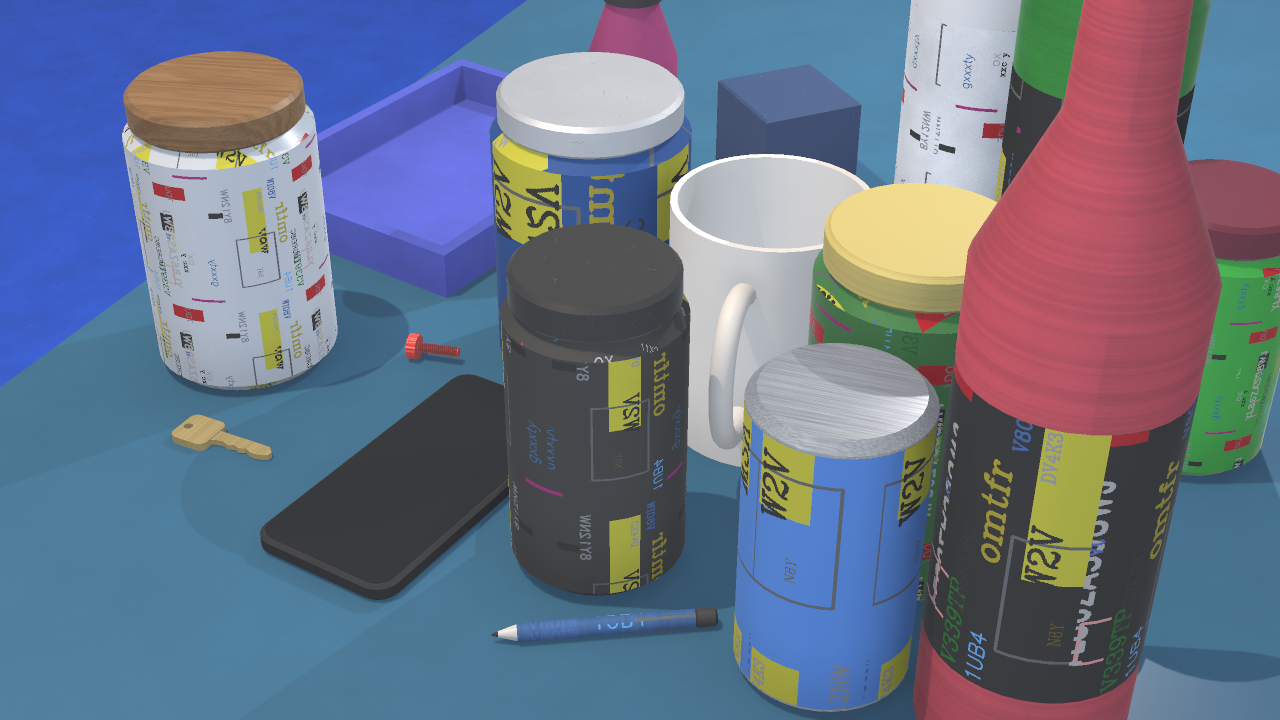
<question>closest to cam between the cube at pixel (788, 117) and the jar at pixel (231, 218)?</question>
<answer>The jar.</answer>
<question>depth of the pen at pixel (610, 625)
Give it in cm.</question>
<answer>Approx. 66.2 cm.</answer>
<question>In this picture, how far from the camera is the point at (770, 233)? Give it in cm.</question>
<answer>Approx. 78.6 cm.</answer>
<question>I need to know if the point at (741, 148) is closer than 60 cm to the camera.</question>
<answer>No.</answer>
<question>Which object has the greater depth, the point at (5, 706) or the point at (152, 486)?</question>
<answer>The point at (152, 486).</answer>
